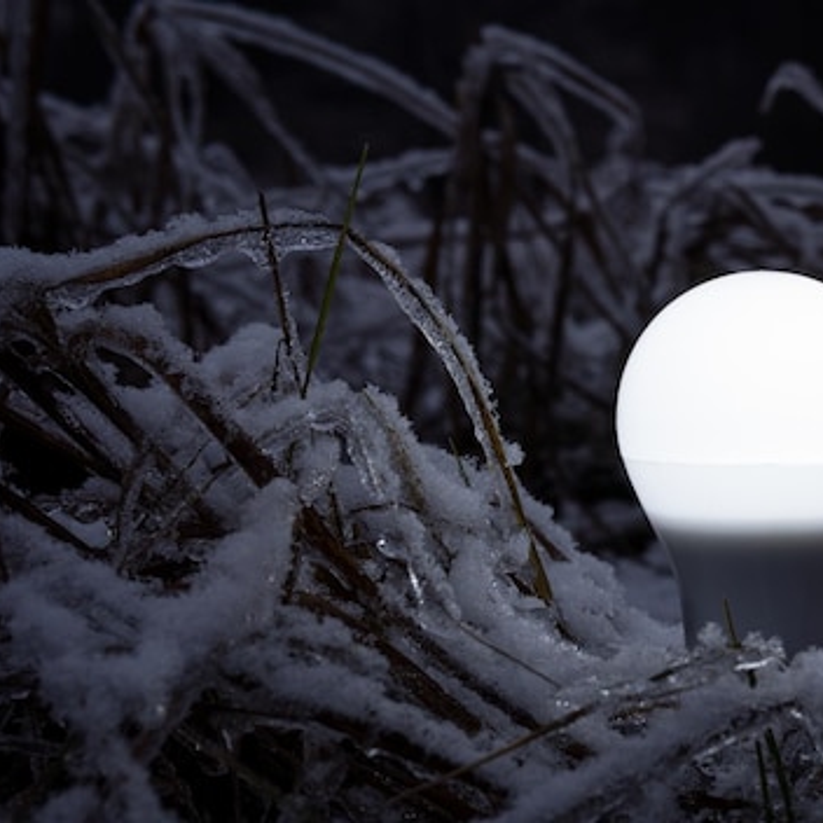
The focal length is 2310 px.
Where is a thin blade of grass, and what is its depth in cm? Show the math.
Location: (333, 272)
Opposite edges: (302, 396), (365, 143)
Apparent span = √((365 − 302)² + (396 − 143)²) = 261 px
Real span ≈ 5.0 cm
Depth = focal length × real span ÷ apparent span = 2310 × 5.0 ÷ 261 = 44.3 cm
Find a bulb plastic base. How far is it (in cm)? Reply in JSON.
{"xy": [768, 581], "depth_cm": 48.7}
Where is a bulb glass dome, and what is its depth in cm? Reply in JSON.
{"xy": [763, 407], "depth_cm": 47.2}
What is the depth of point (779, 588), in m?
0.49
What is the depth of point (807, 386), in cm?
47.3
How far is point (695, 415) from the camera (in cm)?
47.6
